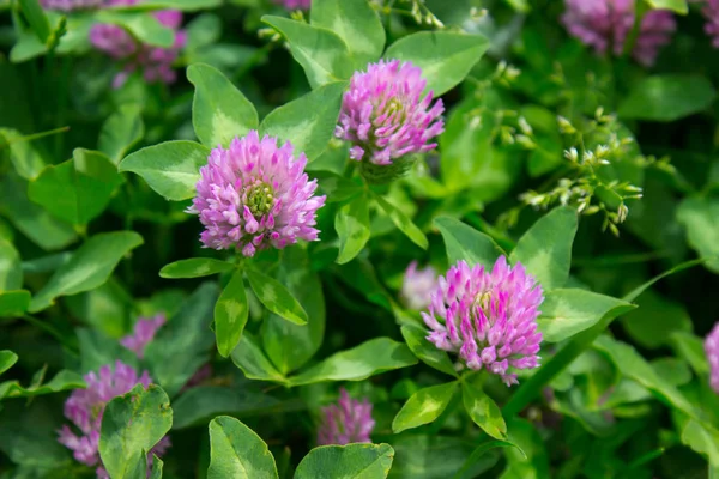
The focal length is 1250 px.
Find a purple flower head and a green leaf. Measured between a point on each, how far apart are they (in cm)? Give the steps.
Purple flower head: at (255, 196), depth ≈ 26.4 cm
Green leaf: at (358, 363), depth ≈ 28.7 cm
Offset in the image plane ≈ 4.3 cm
Depth offset = 28.7 - 26.4 = 2.3 cm
Total distance = √(offset in the image plane² + depth offset²) = √(4.3² + 2.3²) = 4.9 cm
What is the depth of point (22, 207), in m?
0.337
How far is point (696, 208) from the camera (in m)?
0.365
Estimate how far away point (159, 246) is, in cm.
36.3
